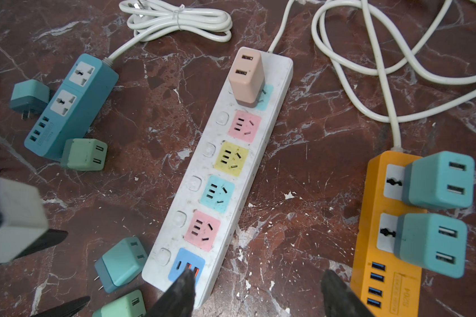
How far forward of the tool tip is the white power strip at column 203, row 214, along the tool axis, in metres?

About 0.114 m.

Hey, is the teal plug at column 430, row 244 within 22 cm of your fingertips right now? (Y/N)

Y

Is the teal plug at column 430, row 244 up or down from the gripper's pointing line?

To aim directly at the teal plug at column 430, row 244, the end effector must shift, in its own frame, down.

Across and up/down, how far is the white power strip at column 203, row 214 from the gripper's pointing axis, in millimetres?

Move the gripper 57 mm left and 56 mm down.

